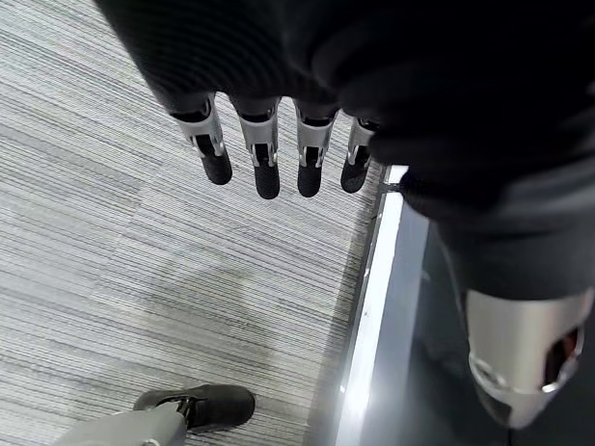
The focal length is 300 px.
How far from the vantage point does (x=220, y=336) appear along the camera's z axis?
502 mm

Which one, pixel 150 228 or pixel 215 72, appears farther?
pixel 150 228

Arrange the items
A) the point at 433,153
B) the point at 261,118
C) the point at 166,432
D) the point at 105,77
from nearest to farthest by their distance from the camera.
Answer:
the point at 433,153 < the point at 261,118 < the point at 166,432 < the point at 105,77

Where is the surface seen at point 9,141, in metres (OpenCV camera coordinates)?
(-0.462, -0.131, 0.508)

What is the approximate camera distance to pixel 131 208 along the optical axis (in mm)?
528

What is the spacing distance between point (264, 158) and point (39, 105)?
580 mm

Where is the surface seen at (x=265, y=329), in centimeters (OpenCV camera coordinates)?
(-5.6, 18.9, 52.3)

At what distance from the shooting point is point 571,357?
64mm

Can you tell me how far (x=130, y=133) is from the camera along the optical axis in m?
0.567

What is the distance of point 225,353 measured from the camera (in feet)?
1.625

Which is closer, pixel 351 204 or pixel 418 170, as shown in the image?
pixel 418 170

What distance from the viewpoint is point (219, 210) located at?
0.569 meters

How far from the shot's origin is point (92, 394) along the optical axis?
43.4 cm

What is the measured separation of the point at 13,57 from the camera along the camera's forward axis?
1.803ft

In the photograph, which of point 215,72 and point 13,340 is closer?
point 215,72

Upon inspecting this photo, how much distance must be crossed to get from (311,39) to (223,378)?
1.735ft

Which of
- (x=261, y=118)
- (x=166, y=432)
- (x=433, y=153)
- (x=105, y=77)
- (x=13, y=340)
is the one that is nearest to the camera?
(x=433, y=153)

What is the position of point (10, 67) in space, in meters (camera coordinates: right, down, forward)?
(-0.490, -0.264, 0.542)

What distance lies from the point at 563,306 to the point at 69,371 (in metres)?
0.573

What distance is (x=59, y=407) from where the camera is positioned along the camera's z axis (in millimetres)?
419

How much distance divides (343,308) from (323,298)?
1.82 inches

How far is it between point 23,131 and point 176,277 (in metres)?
0.344

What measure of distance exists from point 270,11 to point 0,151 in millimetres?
645
